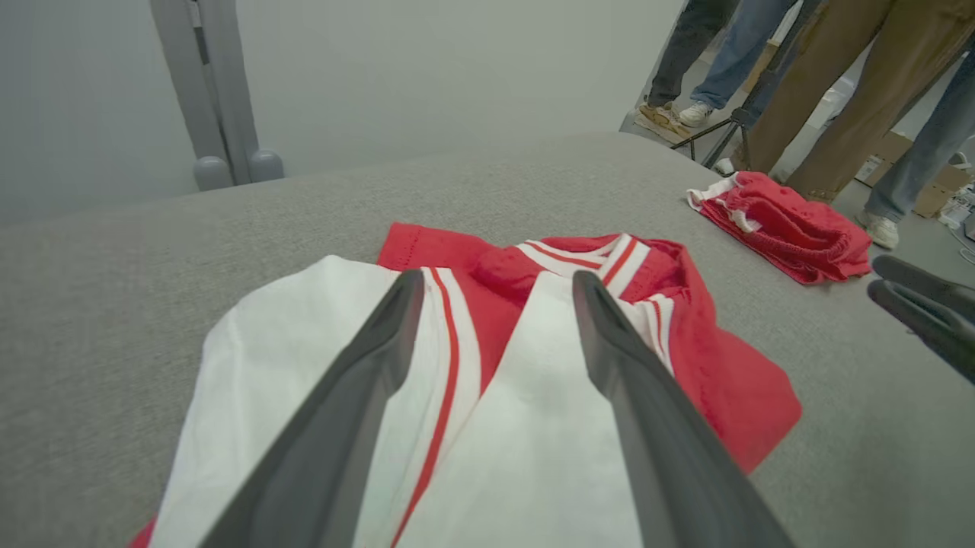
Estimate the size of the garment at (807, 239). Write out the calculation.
Actual size ≈ 15.5 cm
Edges: (722, 180), (858, 275)
Size in pixels = √((858 − 722)² + (275 − 180)²) = 166 px
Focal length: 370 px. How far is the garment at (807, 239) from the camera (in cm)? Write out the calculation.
Depth = focal length × actual size ÷ size in pixels = 370 × 15.5 ÷ 166 = 34.5 cm
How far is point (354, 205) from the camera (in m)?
0.262
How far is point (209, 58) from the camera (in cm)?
40.8
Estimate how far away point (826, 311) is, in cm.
30.3
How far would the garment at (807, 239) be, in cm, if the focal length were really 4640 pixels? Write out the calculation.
Depth = focal length × actual size ÷ size in pixels = 4640 × 15.5 ÷ 166 = 433.3 cm
